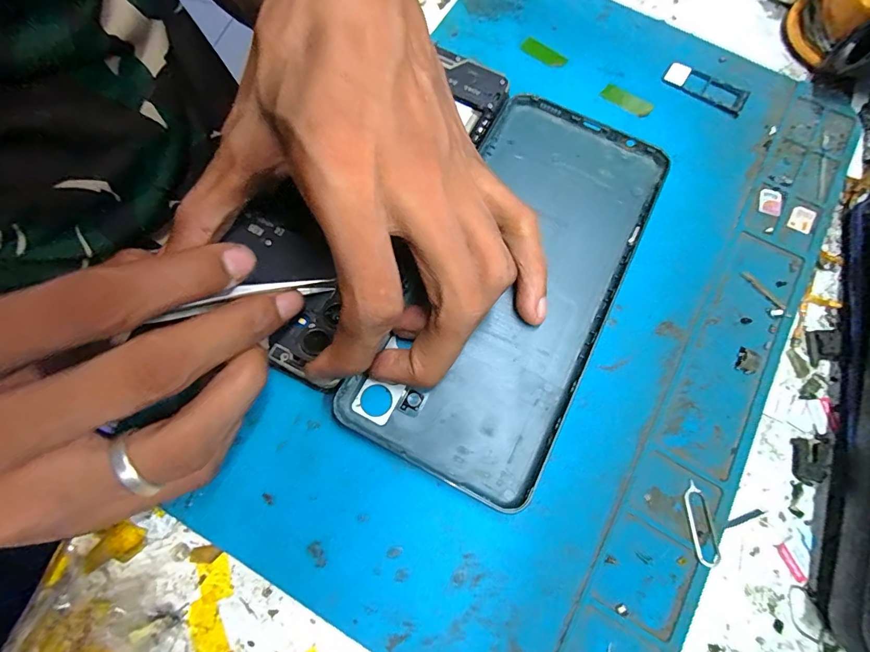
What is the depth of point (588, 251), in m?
0.159
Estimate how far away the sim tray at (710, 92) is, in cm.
19.3
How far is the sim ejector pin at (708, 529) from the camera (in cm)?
13.8
